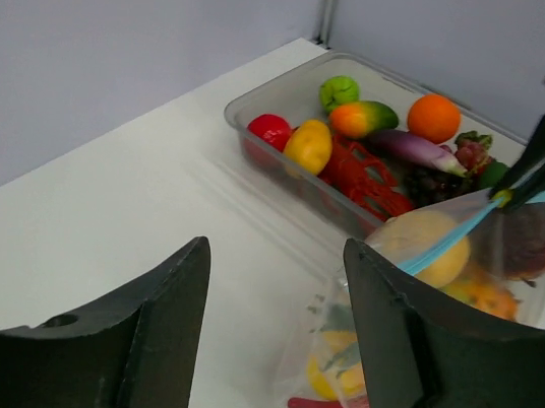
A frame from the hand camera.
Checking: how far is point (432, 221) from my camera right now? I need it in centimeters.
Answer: Approximately 26 centimeters
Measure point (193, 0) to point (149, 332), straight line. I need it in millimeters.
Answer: Approximately 651 millimeters
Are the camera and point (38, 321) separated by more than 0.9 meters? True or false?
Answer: False
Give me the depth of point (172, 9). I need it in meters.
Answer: Approximately 0.60 meters
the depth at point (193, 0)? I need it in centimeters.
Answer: Approximately 62 centimeters
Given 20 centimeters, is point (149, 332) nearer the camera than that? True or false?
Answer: True
